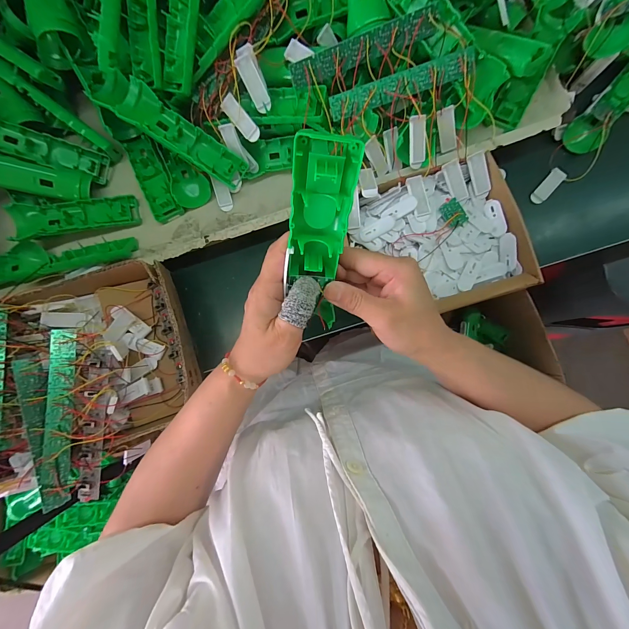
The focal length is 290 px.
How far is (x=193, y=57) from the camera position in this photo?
32.6cm

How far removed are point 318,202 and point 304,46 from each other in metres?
0.26

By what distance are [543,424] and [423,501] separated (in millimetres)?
145

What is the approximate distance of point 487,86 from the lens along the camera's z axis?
1.109 feet

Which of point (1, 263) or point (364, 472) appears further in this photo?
point (1, 263)

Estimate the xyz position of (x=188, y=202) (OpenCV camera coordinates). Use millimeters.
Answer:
(-174, -154, 401)

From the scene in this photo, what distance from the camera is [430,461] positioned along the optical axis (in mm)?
201

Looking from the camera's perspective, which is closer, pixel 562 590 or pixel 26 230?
pixel 562 590

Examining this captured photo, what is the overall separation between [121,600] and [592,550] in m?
0.27

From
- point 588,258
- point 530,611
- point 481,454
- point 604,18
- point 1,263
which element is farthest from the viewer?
point 588,258

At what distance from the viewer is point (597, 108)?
1.232 feet

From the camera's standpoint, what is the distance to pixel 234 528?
19.1cm

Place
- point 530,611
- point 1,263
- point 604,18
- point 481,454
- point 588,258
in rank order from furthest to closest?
point 588,258, point 1,263, point 604,18, point 481,454, point 530,611

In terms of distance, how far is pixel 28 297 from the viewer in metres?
0.36

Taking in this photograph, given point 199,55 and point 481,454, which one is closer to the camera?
point 481,454

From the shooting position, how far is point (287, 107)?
1.145ft

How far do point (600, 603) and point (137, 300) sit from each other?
1.606 feet

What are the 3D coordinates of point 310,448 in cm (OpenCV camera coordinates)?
(-0.3, 10.8, 23.3)

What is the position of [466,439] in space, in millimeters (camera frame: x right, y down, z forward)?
(113, 93, 216)

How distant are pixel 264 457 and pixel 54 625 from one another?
14.4 centimetres

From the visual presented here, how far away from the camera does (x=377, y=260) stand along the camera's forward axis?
0.23 m

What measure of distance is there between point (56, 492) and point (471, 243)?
566 millimetres

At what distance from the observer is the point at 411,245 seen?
37.9 centimetres
